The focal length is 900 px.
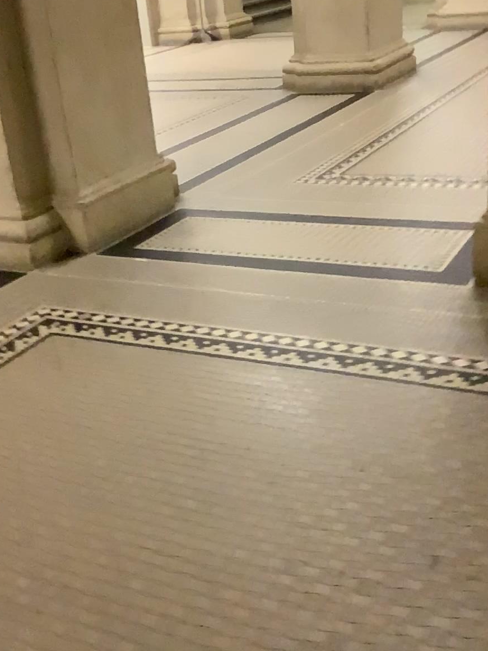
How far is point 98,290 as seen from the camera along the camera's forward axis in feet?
11.3

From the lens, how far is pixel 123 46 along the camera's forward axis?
13.1ft

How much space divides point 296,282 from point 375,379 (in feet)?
2.79

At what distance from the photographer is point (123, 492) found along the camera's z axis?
2.14 meters

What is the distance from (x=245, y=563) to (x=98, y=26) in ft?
8.80

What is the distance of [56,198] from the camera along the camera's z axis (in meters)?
3.76

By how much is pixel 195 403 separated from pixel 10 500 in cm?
59

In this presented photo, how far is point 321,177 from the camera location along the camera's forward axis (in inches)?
182

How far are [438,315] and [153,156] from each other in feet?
6.31

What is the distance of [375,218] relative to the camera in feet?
12.9

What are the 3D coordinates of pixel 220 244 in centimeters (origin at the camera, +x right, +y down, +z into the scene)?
(-10, -35, 381)

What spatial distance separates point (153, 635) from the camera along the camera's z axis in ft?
5.50

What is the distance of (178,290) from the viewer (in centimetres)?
334

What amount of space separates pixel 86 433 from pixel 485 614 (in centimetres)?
119

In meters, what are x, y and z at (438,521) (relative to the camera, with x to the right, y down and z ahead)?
(0.41, 0.42, 1.91)

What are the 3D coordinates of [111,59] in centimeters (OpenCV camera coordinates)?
(-58, -116, 389)

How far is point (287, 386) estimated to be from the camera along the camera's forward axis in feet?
8.33
